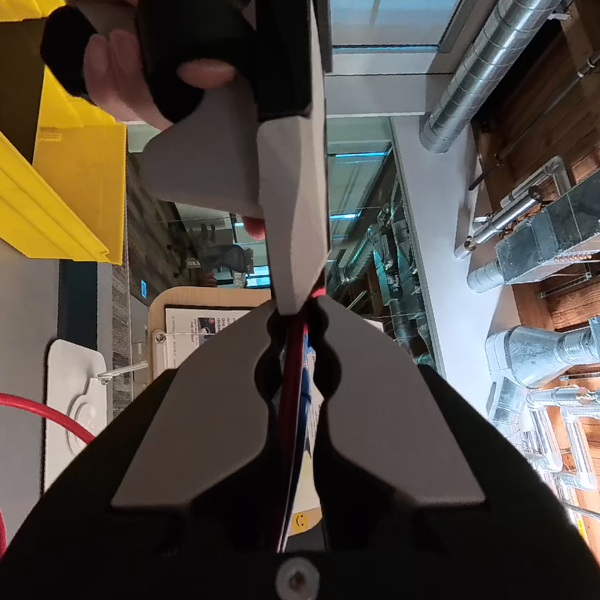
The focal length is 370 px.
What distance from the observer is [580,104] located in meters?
2.80

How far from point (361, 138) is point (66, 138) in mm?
3629

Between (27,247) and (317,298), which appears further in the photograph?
(27,247)

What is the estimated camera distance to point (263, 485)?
6.9 centimetres

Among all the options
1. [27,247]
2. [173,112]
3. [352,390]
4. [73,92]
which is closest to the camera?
[352,390]

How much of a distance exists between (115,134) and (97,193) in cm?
9.2

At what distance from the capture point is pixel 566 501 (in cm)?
256.6

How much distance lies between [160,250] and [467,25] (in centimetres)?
354.5

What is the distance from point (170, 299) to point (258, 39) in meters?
0.43

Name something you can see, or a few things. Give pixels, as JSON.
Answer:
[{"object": "red cord", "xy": [289, 384]}]

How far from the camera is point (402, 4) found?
303.6 centimetres

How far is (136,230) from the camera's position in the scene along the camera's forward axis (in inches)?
134.56

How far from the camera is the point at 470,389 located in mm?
2906

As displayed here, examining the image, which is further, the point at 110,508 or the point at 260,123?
the point at 260,123

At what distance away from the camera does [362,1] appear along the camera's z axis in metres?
2.97

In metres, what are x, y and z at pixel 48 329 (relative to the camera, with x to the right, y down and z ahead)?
(-0.316, 0.040, 0.468)

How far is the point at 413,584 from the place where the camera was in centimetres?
4.8

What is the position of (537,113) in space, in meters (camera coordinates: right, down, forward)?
(1.981, -1.538, 3.187)
